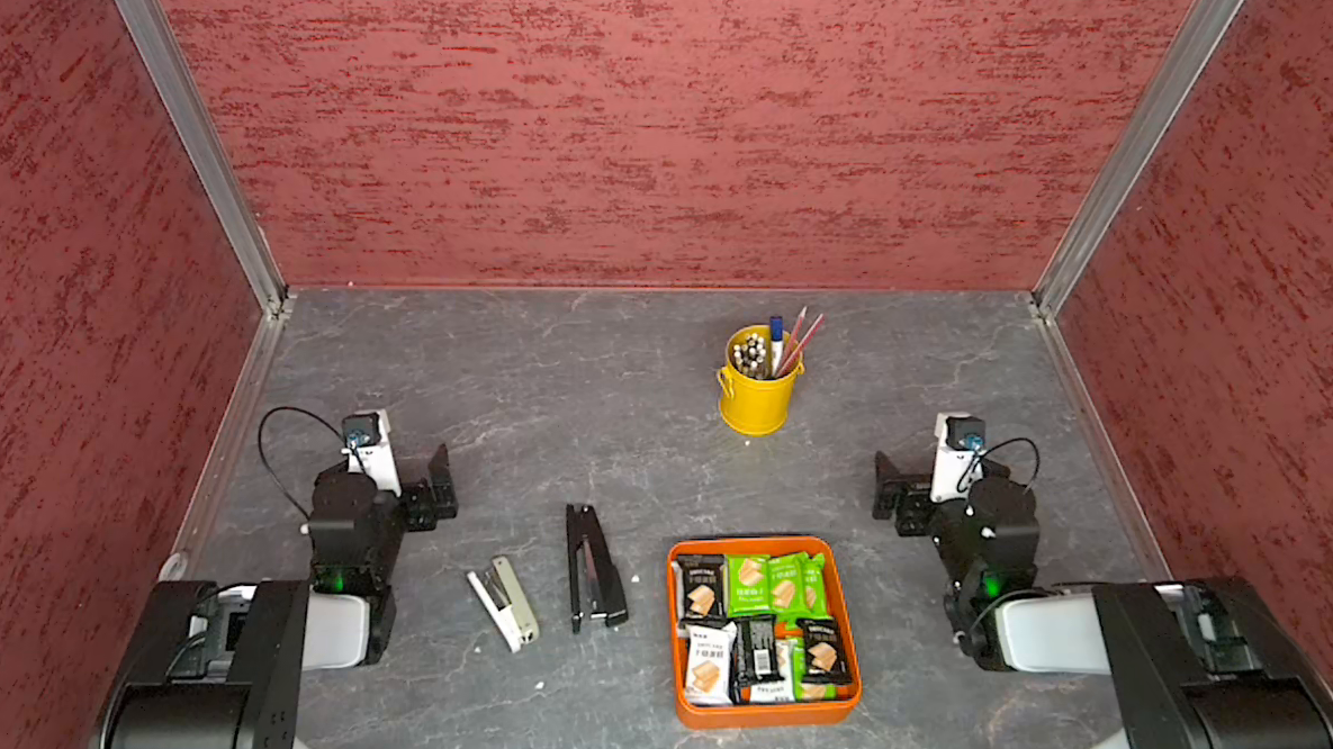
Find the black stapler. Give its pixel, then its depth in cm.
(597, 588), 91.1 cm
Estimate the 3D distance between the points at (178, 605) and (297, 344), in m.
0.73
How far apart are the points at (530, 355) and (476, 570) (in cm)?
33.9
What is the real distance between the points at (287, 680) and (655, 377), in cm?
72.2
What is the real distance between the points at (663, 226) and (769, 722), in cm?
67.1
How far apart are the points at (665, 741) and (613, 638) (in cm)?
12.0
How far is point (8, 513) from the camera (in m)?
0.74
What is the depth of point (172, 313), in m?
1.01
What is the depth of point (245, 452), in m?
1.07
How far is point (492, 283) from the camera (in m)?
1.26
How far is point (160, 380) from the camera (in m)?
0.99
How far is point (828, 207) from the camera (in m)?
1.15
